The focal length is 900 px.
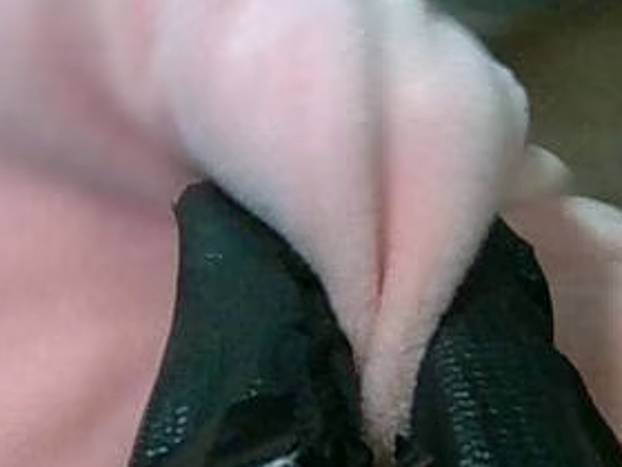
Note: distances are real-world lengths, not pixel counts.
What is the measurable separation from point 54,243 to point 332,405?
0.053 m

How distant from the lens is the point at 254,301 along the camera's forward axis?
68 mm

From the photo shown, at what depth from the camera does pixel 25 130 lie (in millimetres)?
101

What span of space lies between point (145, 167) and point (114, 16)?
1.7 centimetres

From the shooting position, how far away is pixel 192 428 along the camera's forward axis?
0.062m

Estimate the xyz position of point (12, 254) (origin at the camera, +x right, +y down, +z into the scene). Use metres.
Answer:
(-0.035, 0.002, 0.105)

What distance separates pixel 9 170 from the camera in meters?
0.104

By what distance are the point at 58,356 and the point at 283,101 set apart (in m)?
0.044

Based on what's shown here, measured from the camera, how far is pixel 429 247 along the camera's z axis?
0.230 feet

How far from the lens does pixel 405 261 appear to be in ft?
0.230

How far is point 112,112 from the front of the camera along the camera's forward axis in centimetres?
9.6

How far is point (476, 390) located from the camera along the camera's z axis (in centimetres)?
6.3

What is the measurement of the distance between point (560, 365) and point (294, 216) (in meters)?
0.023

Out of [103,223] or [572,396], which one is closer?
[572,396]

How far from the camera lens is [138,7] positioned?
90mm

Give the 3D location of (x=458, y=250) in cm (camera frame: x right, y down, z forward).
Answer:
(1.1, 0.1, 7.0)

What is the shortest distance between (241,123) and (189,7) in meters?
0.016

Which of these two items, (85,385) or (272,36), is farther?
(85,385)

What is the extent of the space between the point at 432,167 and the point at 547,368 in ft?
0.060

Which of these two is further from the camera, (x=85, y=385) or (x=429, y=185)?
(x=85, y=385)

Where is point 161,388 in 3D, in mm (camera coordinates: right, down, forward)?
(-11, 11, 66)
